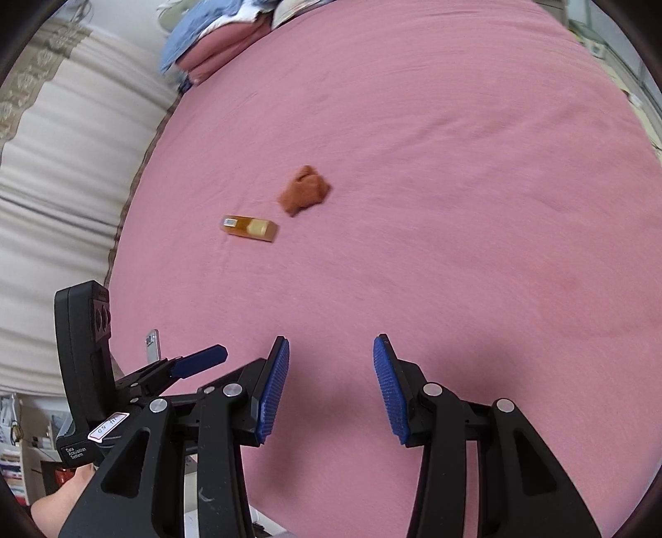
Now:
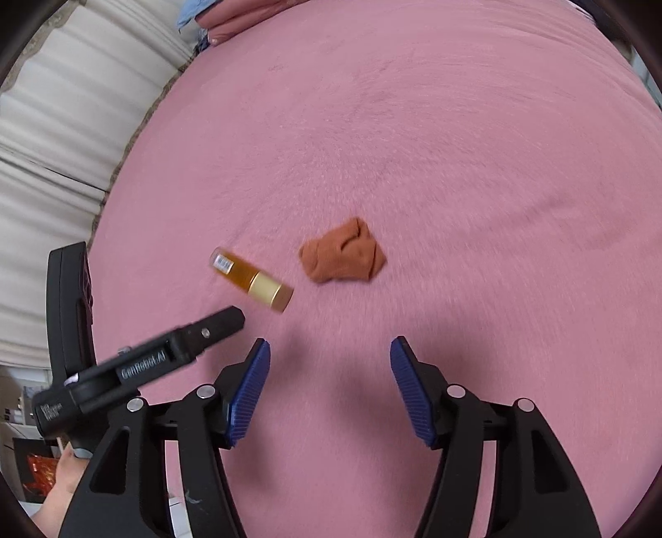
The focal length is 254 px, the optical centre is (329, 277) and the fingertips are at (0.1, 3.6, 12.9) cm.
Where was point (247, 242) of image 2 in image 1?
[245, 209]
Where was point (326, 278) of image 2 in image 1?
[296, 209]
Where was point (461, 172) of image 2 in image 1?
[373, 127]
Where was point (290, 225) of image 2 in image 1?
[272, 189]
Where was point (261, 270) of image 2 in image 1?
[255, 218]
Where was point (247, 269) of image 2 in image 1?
[247, 219]
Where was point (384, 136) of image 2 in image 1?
[325, 121]
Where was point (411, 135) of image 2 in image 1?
[341, 115]
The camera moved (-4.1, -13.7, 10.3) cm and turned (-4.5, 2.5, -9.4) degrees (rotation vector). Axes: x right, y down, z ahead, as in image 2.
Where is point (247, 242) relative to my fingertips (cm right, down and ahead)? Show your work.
In image 1: (245, 209)
Lens distortion: too large to triangulate
Depth: about 31.2 cm
Right of the camera: about -10.6 cm
Down from the camera: about -4.5 cm
Offset = (right, down, depth) - fingertips = (-10.6, -4.5, 31.2) - (0.1, 3.6, 12.9) = (-10.7, -8.1, 18.3) cm
Between the fingers? no
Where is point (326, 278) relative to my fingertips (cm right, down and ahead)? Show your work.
In image 1: (296, 209)
Lens distortion: small
Corrected for the turn = (296, 209) rotated by (4.5, -2.5, 9.4) degrees = (297, 181)
Shift in y = 181 - 278 = -97 px
Pixels from centre = 181 - 277 = -96 px
Depth = (focal length * move down - pixels from centre * move ahead) / shift = (254 * (-13.7) - (-96) * 10.3) / (-97) = (-3479.8 - (-988.8)) / (-97) = -2491 / (-97) = 25.7 cm
Right of the camera = (x - centre x) * depth / focal length = (326 - 329) * 25.7 / 254 = -0.3 cm
Down from the camera = (y - centre y) * depth / focal length = (278 - 277) * 25.7 / 254 = 0.1 cm
Offset = (right, down, depth) - fingertips = (-0.3, 0.1, 25.7) - (0.1, 3.6, 12.9) = (-0.4, -3.5, 12.8) cm
Between the fingers? no
